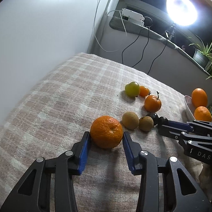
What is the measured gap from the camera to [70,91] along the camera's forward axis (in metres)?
0.170

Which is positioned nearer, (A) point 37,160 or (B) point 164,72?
(A) point 37,160

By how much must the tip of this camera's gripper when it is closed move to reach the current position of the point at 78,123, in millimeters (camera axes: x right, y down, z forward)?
(-38, -14, 3)

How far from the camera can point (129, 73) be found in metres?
0.300

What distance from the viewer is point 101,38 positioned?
50.5 cm

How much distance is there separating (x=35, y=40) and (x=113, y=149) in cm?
22.7

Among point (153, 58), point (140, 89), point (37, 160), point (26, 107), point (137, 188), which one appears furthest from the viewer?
point (153, 58)

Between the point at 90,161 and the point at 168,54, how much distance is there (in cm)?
67.2

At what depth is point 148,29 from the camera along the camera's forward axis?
41.5cm

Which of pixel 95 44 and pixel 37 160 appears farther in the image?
pixel 95 44

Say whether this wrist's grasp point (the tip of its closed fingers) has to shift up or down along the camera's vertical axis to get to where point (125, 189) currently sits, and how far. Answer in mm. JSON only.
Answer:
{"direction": "down", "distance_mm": 56}

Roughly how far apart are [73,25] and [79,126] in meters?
0.292

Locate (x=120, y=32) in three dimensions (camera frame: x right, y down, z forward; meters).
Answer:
(0.078, -0.421, 0.454)

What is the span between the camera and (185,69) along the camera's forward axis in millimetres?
500

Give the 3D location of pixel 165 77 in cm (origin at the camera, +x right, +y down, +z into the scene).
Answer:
(40.6, -20.0, 58.2)

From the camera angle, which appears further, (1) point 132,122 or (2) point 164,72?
(2) point 164,72

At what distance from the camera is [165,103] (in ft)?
0.789

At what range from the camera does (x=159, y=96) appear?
25.6 centimetres

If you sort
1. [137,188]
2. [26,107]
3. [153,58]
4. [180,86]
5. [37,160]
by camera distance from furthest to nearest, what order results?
[180,86], [153,58], [26,107], [137,188], [37,160]

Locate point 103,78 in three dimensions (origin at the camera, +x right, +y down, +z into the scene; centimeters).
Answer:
(-0.6, -6.7, 23.3)

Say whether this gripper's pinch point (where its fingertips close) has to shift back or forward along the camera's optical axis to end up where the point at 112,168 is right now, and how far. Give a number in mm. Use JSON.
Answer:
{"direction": "back", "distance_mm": 30}

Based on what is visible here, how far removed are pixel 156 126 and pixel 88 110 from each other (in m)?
0.127

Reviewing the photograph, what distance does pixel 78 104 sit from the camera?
156mm

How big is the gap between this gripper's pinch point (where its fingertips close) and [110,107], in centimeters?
5.4

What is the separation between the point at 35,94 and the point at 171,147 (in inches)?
10.26

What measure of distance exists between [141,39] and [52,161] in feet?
2.047

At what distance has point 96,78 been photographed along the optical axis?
0.224 m
